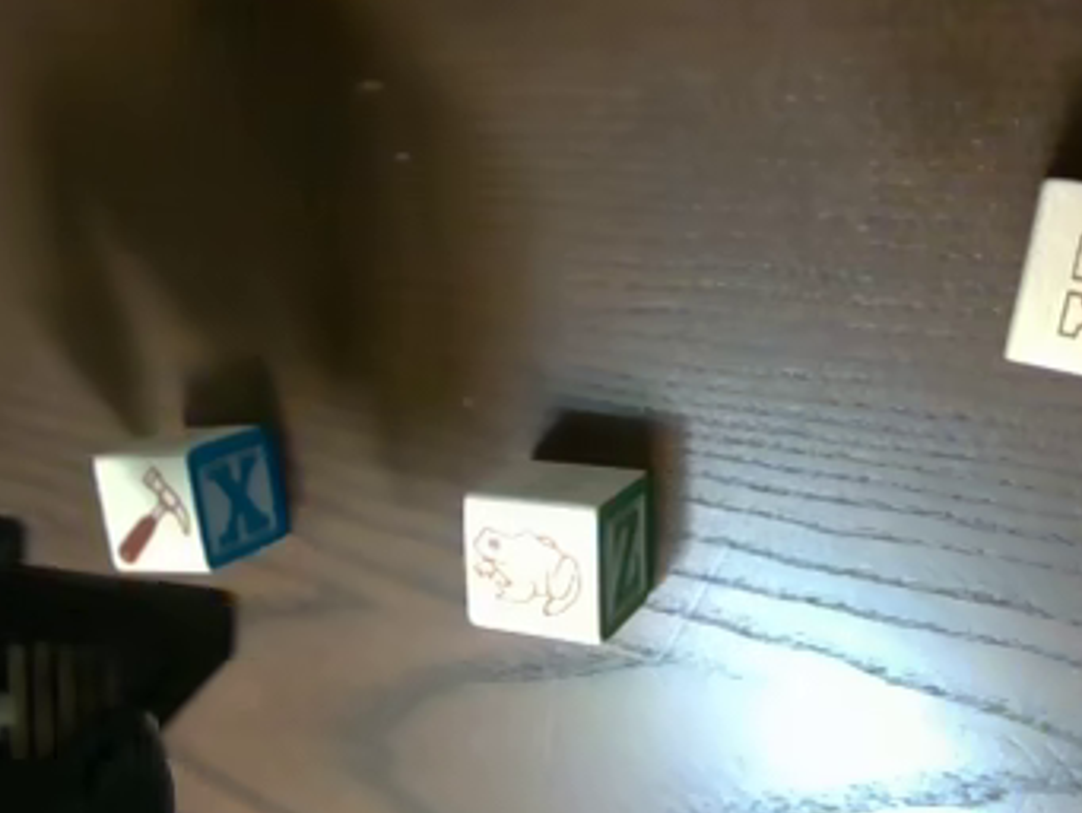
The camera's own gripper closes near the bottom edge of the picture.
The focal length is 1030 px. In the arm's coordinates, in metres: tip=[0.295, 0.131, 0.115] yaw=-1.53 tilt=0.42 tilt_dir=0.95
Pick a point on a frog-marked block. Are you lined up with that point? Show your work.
Frog-marked block: pixel (556, 560)
Spot straight below the gripper: (864, 482)
Error right in the image ≈ -0.057 m
Error up in the image ≈ -0.014 m
Image right, in the arm's axes = (cos(yaw), sin(yaw)) = (cos(-1.53), sin(-1.53)) = (0.041, -0.999)
Image up, in the arm's axes = (-sin(yaw), cos(yaw)) = (0.999, 0.041)
Move = error right × image right + error up × image up = -0.057 × (0.041, -0.999) + (-0.014) × (0.999, 0.041) = (-0.016, 0.056) m
New position = tip + move = (0.295, 0.131) + (-0.016, 0.056) = (0.279, 0.187) m
Distance to move = √((-0.016)² + 0.056²) = 0.058 m
Lined up (within 0.02 m)? 0.058 ≥ 0.02, so no
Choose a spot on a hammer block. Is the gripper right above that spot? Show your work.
Hammer block: pixel (191, 506)
Spot straight below the gripper: (864, 482)
Error right in the image ≈ -0.149 m
Error up in the image ≈ -0.011 m
Image right, in the arm's axes = (cos(yaw), sin(yaw)) = (cos(-1.53), sin(-1.53)) = (0.041, -0.999)
Image up, in the arm's axes = (-sin(yaw), cos(yaw)) = (0.999, 0.041)
Move = error right × image right + error up × image up = -0.149 × (0.041, -0.999) + (-0.011) × (0.999, 0.041) = (-0.017, 0.148) m
New position = tip + move = (0.295, 0.131) + (-0.017, 0.148) = (0.278, 0.279) m
Distance to move = √((-0.017)² + 0.148²) = 0.149 m
Lined up (within 0.02 m)? 0.149 ≥ 0.02, so no
